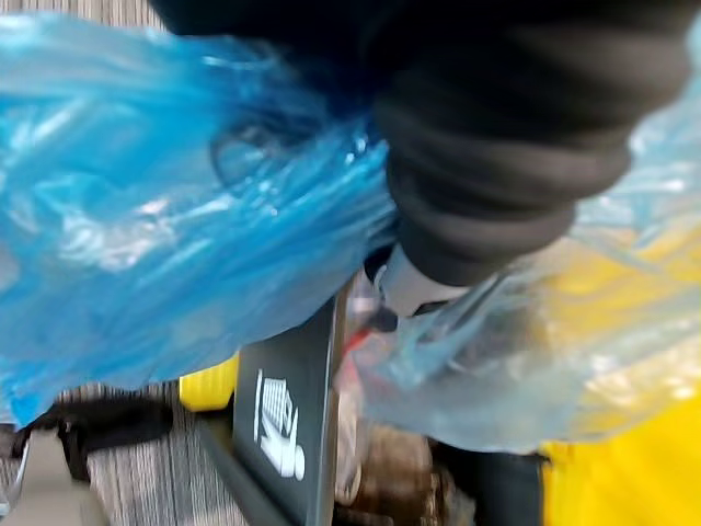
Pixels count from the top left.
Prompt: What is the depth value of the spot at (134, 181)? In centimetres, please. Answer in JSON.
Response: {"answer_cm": 7.8}

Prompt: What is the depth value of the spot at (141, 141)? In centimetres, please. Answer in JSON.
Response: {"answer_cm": 7.6}

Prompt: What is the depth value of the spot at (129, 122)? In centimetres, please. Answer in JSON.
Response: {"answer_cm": 7.4}

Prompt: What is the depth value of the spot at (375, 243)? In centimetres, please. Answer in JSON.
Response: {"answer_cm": 10.1}

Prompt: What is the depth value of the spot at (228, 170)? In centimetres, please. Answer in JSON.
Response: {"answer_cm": 8.0}

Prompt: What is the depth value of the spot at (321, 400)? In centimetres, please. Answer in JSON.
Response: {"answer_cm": 18.8}

